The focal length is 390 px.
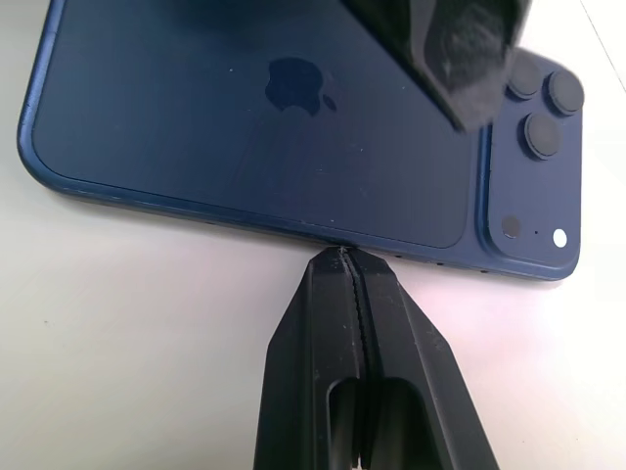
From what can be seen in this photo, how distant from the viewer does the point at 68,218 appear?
3.56 inches

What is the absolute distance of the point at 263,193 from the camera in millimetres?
90

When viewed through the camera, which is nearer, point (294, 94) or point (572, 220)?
point (294, 94)

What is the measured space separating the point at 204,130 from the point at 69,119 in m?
0.028

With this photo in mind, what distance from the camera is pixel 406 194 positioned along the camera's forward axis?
0.106 m

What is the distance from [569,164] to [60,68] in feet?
0.504

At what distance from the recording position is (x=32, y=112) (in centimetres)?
7.9

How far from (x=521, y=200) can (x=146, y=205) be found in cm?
11.0

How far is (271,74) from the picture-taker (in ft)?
0.313

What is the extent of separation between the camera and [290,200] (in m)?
0.091

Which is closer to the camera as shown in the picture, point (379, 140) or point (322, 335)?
point (322, 335)

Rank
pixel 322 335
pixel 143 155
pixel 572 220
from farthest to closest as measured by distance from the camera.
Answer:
1. pixel 572 220
2. pixel 143 155
3. pixel 322 335

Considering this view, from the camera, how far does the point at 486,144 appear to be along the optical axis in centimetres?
12.2

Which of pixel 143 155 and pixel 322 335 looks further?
pixel 143 155

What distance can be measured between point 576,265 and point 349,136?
0.090 meters

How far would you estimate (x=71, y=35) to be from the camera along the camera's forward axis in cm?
8.4

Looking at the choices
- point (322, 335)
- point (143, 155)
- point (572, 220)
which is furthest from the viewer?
point (572, 220)

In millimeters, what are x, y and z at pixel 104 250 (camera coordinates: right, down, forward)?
(-49, 4, 91)

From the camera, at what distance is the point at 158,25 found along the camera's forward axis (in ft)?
0.292

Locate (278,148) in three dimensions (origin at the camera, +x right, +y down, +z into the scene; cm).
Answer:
(-0.7, -2.1, 9.3)

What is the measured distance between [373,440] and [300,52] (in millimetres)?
89

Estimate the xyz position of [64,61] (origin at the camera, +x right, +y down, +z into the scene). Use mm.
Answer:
(-53, -38, 83)

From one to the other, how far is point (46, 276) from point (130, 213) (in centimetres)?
2.3
